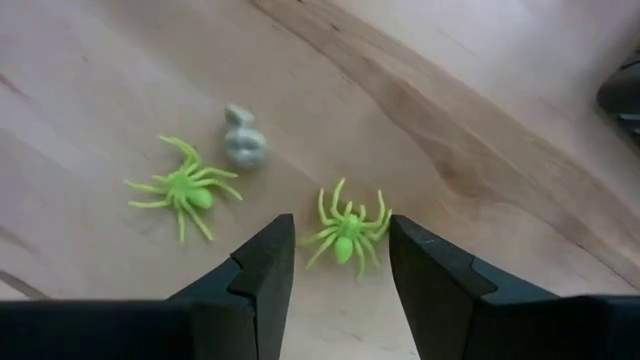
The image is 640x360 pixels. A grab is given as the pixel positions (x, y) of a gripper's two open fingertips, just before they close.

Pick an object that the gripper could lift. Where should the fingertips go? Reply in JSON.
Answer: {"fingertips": [[174, 190], [317, 94]]}

